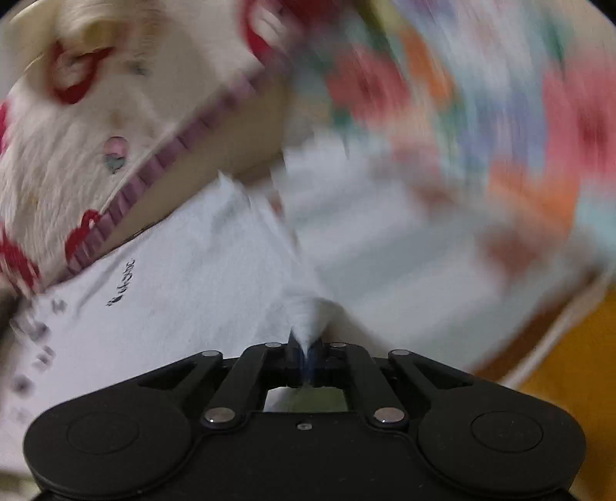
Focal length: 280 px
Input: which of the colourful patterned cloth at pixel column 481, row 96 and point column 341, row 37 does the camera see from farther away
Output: Point column 341, row 37
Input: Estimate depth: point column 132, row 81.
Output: Approx. 16.4 inches
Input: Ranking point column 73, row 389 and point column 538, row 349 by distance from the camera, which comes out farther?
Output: Point column 73, row 389
